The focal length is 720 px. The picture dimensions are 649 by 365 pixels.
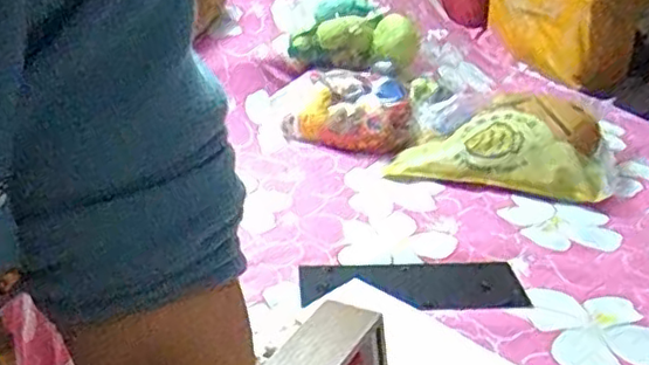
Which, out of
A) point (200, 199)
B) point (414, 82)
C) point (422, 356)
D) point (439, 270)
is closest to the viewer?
point (200, 199)

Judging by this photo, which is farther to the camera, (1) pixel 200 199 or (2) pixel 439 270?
(2) pixel 439 270

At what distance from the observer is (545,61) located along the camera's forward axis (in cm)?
208.7

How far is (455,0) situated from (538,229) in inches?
45.62

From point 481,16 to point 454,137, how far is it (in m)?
0.86

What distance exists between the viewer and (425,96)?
5.845 ft

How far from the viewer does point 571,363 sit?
101.1 centimetres

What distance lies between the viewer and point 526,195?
1.43m

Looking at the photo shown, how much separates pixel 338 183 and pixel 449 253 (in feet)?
1.20

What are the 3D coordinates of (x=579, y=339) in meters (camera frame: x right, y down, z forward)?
(0.363, 0.225, 1.048)

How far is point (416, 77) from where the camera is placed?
1.79 metres

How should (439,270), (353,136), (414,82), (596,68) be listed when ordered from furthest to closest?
(596,68) > (414,82) > (353,136) > (439,270)

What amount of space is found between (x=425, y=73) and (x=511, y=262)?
2.366 feet

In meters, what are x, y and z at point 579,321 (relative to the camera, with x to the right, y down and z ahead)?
(0.374, 0.205, 1.081)

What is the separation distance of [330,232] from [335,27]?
2.184 feet

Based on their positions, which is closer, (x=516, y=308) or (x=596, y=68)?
(x=516, y=308)

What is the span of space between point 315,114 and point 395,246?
48.5cm

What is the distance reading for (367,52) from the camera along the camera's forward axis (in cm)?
182.2

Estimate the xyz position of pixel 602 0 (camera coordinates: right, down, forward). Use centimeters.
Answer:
(72.1, -47.1, 194.5)

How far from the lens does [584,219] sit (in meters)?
1.38

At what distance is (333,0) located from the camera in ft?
6.06

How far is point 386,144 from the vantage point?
160.6 centimetres

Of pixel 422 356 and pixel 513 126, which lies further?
pixel 513 126
